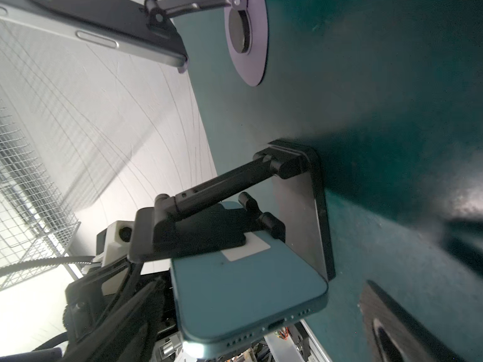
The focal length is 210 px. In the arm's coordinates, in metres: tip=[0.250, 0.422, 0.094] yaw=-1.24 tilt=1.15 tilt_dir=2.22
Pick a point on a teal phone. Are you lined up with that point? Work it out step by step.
Teal phone: pixel (248, 290)
Spot straight below the gripper: (380, 226)
Gap right in the picture ≈ -0.005 m
Gap up in the picture ≈ -0.005 m
Picture right, in the arm's axes = (cos(yaw), sin(yaw)) = (cos(-1.24), sin(-1.24)) = (0.325, -0.946)
Picture up, in the arm's axes = (-sin(yaw), cos(yaw)) = (0.946, 0.325)
Move = gap right · picture right + gap up · picture up = -0.005 · (0.325, -0.946) + (-0.005) · (0.946, 0.325) = (-0.006, 0.003) m
New position = tip + move = (0.250, 0.422) + (-0.006, 0.003) = (0.244, 0.425) m
Distance to move = √((-0.006)² + 0.003²) = 0.007 m
Lined up (within 0.02 m)? 0.007 < 0.02, so yes
